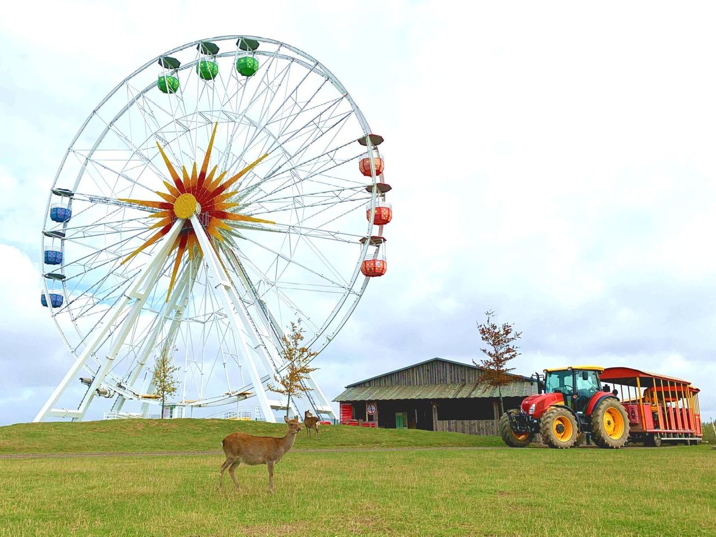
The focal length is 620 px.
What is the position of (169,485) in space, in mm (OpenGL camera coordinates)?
(-3131, -3604, -10250)

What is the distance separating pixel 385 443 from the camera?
25.3 meters

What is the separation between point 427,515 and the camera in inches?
292

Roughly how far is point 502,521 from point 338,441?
18948mm

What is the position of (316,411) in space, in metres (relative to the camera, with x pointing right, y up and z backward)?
(-2.21, -7.69, -33.25)

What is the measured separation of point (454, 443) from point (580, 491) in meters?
17.1

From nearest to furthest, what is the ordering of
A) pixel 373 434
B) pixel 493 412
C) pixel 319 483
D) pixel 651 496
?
pixel 651 496 → pixel 319 483 → pixel 373 434 → pixel 493 412

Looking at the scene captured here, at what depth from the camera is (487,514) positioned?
7457mm

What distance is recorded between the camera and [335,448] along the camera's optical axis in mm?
22891

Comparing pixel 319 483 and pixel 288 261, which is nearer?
pixel 319 483

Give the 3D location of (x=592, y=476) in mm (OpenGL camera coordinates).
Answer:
(4228, -3753, -11164)

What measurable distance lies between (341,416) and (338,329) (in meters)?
13.7

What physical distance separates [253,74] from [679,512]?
102 ft

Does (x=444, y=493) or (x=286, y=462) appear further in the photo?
(x=286, y=462)

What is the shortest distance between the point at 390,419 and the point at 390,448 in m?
20.8

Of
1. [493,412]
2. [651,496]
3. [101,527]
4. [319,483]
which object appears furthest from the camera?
[493,412]

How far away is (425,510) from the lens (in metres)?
7.71

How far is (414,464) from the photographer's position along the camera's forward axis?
14250 mm

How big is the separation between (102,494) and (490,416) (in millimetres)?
34002

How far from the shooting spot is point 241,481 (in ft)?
35.2

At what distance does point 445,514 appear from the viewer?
741cm

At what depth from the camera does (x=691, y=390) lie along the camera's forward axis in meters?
27.7

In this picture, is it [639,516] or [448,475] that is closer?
[639,516]
